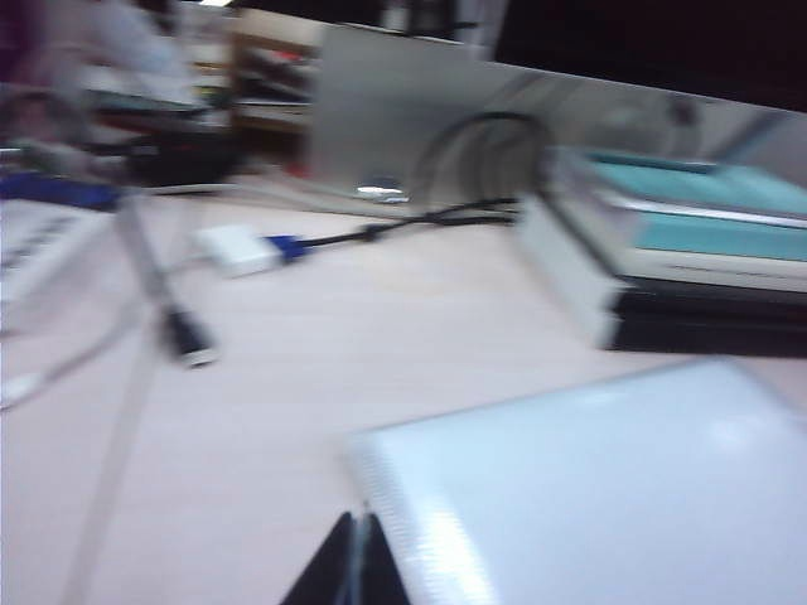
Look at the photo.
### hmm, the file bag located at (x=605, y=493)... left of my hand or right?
right

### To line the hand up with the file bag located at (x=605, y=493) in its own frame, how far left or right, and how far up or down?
right by 0.114 m, then down by 0.166 m

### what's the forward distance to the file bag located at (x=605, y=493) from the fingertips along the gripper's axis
0.164 m

